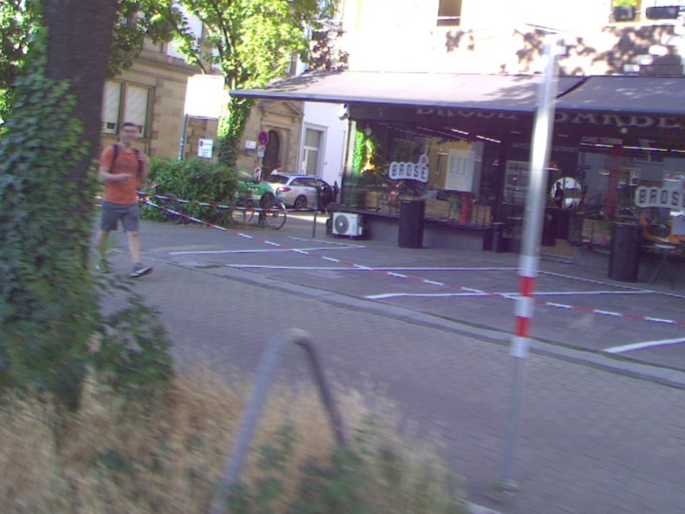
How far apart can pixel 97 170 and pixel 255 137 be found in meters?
27.5

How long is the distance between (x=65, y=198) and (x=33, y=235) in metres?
0.25

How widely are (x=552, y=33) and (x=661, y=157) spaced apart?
1627 cm

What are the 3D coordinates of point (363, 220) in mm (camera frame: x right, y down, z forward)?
(527, -838, 16652)

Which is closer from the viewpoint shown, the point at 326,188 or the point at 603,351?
the point at 603,351

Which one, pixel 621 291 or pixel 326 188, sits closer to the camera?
pixel 621 291

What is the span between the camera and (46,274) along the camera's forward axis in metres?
3.97

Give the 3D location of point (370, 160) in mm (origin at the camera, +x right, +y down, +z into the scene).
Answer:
(719, -2260, 17049)

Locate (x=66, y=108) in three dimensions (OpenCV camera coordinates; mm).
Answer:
(-1467, -771, 3942)

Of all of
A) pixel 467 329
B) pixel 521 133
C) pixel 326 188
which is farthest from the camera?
pixel 326 188

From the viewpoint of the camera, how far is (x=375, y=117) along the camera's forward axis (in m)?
15.9

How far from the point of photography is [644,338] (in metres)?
7.38

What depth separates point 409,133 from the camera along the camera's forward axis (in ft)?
60.8

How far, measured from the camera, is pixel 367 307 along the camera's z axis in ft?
26.5

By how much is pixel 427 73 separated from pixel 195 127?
16.5m

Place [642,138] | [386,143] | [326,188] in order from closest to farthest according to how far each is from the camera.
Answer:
[642,138] → [386,143] → [326,188]

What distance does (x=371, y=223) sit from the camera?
1670 cm

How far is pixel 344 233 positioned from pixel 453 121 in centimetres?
378

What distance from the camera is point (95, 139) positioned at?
4.03 meters

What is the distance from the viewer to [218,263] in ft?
33.6

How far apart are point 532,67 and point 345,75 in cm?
407

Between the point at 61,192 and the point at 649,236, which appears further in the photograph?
the point at 649,236

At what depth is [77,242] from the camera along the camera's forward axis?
4.04 meters
